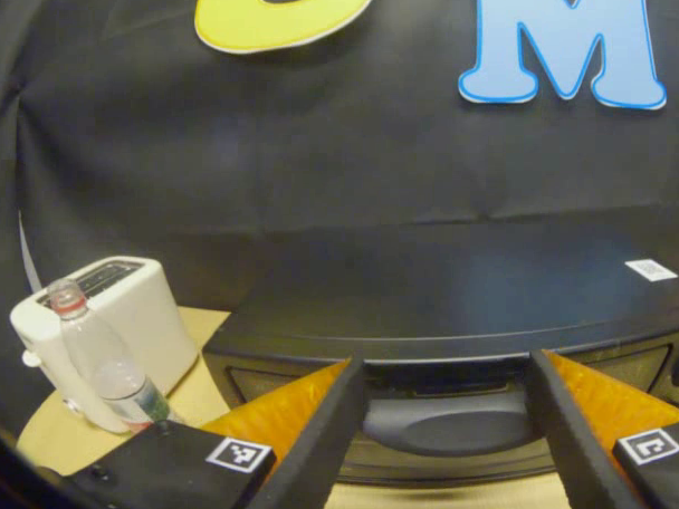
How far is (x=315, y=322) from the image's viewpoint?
0.707ft

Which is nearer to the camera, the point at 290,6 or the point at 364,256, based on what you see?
the point at 364,256

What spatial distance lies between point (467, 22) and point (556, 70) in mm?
153

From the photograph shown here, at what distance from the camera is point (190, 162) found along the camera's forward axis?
52.5 centimetres

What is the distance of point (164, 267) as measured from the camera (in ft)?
2.021

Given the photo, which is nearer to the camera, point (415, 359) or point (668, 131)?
point (415, 359)

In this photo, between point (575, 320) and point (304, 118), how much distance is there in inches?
17.29

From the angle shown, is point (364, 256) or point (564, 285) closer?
point (564, 285)

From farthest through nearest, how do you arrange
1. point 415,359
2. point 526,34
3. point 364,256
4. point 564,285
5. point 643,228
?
point 643,228 > point 526,34 > point 364,256 > point 564,285 > point 415,359

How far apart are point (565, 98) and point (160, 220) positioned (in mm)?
688

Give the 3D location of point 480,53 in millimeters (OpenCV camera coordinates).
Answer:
(179, -312, 386)

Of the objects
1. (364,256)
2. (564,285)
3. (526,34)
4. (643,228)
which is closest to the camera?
(564,285)

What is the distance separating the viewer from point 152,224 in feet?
1.917

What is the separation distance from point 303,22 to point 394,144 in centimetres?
24.8

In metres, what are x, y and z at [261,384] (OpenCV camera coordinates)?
(-0.051, 0.089, 0.201)

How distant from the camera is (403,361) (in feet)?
0.554

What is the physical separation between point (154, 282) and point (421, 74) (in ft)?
1.521

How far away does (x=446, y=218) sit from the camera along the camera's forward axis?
0.484 m

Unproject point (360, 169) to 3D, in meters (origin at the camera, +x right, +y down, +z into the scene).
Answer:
(0.026, -0.133, 0.482)

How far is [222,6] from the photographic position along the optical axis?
0.412 m

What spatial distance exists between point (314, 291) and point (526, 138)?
37.8 centimetres

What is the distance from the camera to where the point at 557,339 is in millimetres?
158

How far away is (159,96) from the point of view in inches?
19.14
